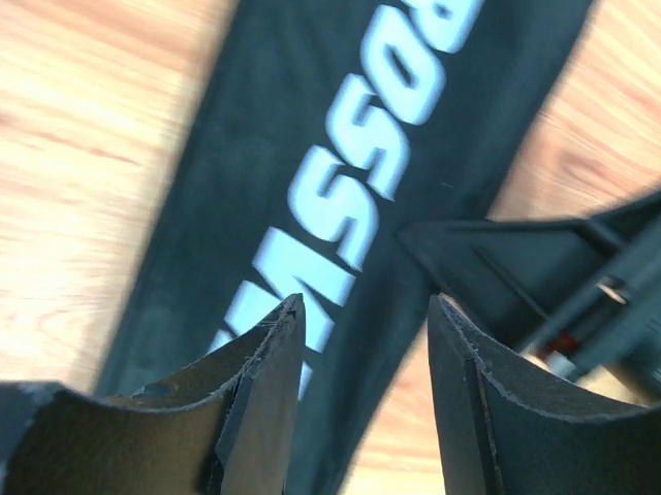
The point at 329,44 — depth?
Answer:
~0.237 m
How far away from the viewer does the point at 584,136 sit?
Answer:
~0.330 m
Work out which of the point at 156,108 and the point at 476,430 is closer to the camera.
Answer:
The point at 476,430
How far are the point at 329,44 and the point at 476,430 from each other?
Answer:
~0.214 m
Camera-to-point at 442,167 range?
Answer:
~0.253 m
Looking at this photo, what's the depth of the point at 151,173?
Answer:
~0.223 m
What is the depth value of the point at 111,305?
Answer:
~0.220 m
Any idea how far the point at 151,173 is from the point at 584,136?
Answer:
~0.306 m
